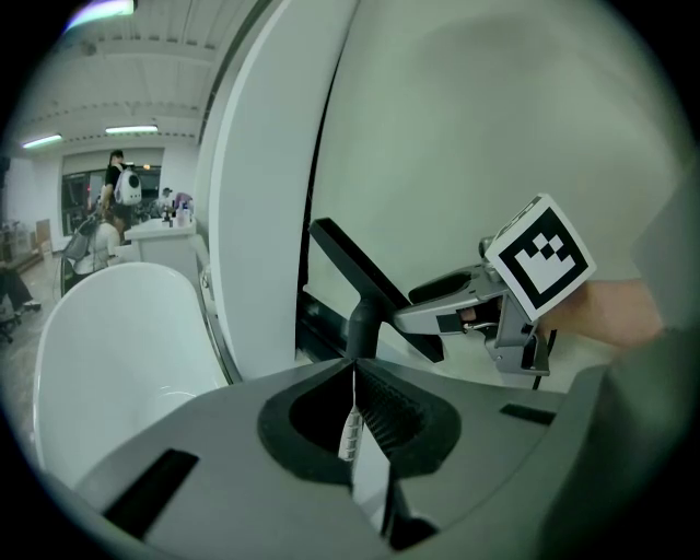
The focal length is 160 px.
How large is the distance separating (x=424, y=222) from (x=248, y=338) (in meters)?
0.491

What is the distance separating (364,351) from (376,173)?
285 millimetres

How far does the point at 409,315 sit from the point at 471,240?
13.7cm

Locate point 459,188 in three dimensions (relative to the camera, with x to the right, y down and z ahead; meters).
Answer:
(0.149, -0.123, 0.185)

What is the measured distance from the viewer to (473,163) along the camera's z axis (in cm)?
16.5

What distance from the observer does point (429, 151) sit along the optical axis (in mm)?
198

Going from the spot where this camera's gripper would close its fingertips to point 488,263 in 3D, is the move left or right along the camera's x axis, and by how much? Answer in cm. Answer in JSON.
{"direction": "right", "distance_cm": 11.6}

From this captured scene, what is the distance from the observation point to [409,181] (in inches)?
9.02

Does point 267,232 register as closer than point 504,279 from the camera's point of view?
No

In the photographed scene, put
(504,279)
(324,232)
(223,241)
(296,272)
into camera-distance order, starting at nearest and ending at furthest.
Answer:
(504,279) → (324,232) → (223,241) → (296,272)

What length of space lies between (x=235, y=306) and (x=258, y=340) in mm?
136

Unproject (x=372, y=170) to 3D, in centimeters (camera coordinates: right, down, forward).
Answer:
(4.0, -19.7, 26.7)

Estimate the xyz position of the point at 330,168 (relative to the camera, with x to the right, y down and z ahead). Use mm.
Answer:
(-44, -246, 330)

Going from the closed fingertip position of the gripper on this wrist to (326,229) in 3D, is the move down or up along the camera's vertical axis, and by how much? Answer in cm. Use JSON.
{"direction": "up", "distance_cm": 11.2}

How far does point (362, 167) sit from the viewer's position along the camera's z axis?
27.8 centimetres

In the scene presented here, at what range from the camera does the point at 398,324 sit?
0.593 ft

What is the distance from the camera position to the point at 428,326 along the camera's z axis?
0.510 ft

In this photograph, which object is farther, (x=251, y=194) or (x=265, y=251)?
(x=265, y=251)

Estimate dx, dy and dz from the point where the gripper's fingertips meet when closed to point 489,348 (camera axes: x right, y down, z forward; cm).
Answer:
(13.3, 1.8, 2.1)

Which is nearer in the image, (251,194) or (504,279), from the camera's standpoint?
(504,279)

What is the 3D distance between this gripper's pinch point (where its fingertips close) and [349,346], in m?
0.083

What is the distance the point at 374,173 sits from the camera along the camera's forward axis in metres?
0.265

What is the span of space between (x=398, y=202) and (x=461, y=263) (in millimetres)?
134

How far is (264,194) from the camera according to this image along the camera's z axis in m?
0.306

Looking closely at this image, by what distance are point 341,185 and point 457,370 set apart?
0.410 meters

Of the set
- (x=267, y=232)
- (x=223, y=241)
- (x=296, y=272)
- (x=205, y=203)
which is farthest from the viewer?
(x=205, y=203)

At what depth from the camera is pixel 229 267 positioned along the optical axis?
1.003 ft
